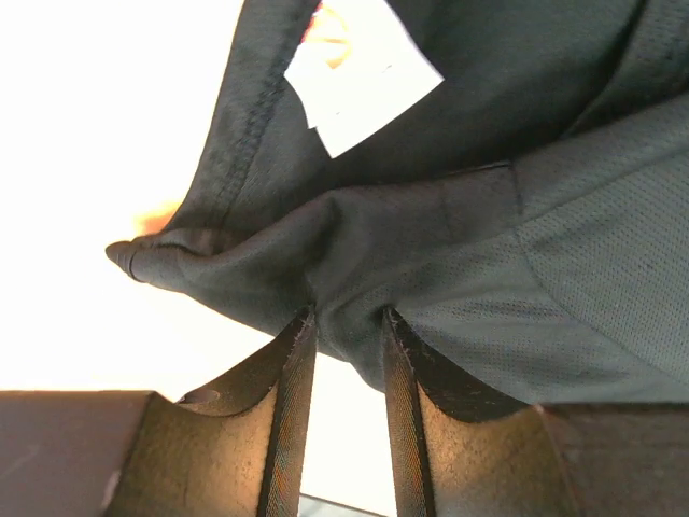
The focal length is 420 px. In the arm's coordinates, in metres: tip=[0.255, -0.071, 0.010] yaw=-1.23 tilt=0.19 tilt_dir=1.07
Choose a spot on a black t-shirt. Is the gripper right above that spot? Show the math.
Black t-shirt: at (538, 248)
Where the gripper would land: (348, 319)
Offset right in the picture ≈ 0.051 m
Offset up in the picture ≈ 0.043 m
Picture right, in the arm's axes = (cos(yaw), sin(yaw)) = (cos(-1.23), sin(-1.23)) = (0.334, -0.942)
Picture up, in the arm's axes = (-sin(yaw), cos(yaw)) = (0.942, 0.334)
Move = offset right * picture right + offset up * picture up = 0.051 * (0.334, -0.942) + 0.043 * (0.942, 0.334) = (0.058, -0.034) m
New position = tip + move = (0.255, -0.071) + (0.058, -0.034) = (0.313, -0.105) m
Distance to move = sqrt(0.058^2 + (-0.034)^2) = 0.067 m
Lined up (within 0.02 m)? 0.067 >= 0.02, so no
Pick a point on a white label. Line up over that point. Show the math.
White label: at (361, 81)
Where the gripper would land: (348, 319)
Offset right in the picture ≈ 0.002 m
Offset up in the picture ≈ 0.080 m
Picture right, in the arm's axes = (cos(yaw), sin(yaw)) = (cos(-1.23), sin(-1.23)) = (0.334, -0.942)
Picture up, in the arm's axes = (-sin(yaw), cos(yaw)) = (0.942, 0.334)
Move = offset right * picture right + offset up * picture up = 0.002 * (0.334, -0.942) + 0.080 * (0.942, 0.334) = (0.076, 0.025) m
New position = tip + move = (0.255, -0.071) + (0.076, 0.025) = (0.331, -0.046) m
Distance to move = sqrt(0.076^2 + 0.025^2) = 0.080 m
Already lined up (within 0.02 m)? 0.080 >= 0.02, so no
